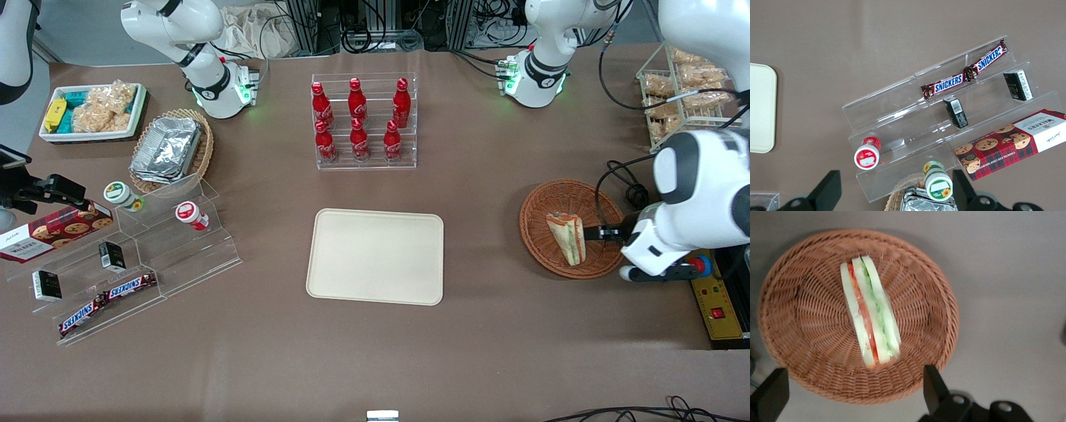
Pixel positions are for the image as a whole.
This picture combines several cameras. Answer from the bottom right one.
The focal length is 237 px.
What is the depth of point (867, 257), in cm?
33.1
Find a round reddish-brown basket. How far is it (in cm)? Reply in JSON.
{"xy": [796, 317], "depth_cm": 38.7}
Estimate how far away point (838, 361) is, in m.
0.416
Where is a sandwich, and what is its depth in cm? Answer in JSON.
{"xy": [869, 315], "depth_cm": 29.1}
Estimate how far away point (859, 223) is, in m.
0.343
